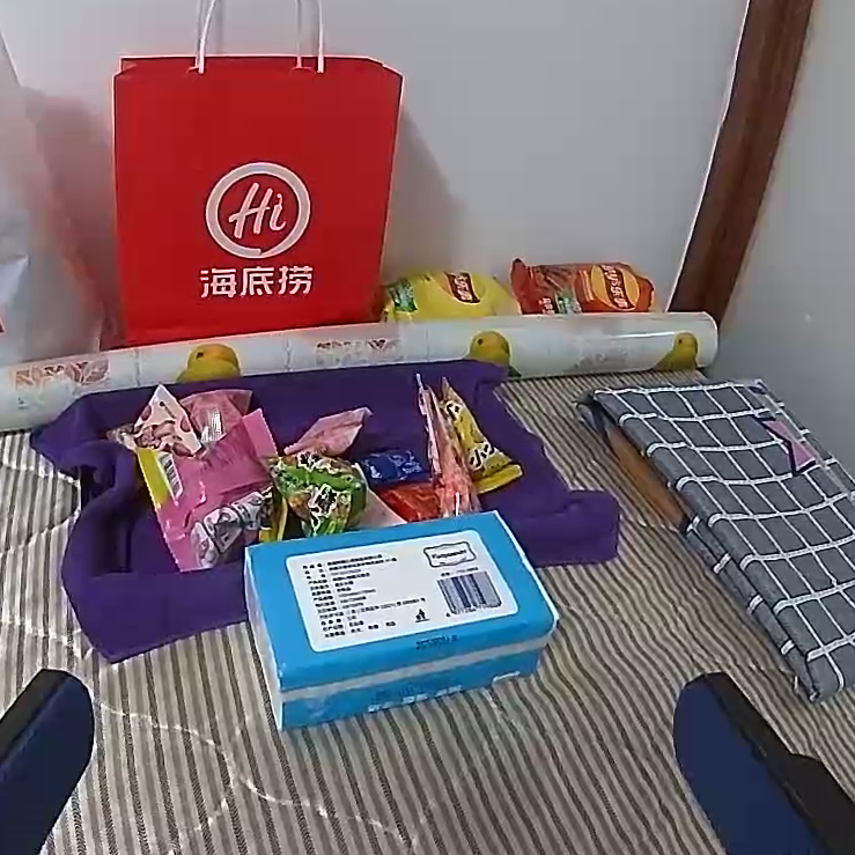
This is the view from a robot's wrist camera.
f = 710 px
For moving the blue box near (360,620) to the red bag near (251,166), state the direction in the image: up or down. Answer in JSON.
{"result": "up"}

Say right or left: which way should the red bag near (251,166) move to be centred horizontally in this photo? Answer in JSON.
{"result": "right"}

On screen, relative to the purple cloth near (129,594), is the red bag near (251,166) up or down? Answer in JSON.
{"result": "up"}

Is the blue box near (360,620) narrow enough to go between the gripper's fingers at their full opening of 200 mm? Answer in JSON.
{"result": true}

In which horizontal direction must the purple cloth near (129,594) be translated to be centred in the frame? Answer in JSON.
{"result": "right"}

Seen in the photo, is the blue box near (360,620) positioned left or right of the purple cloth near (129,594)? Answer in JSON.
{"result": "right"}

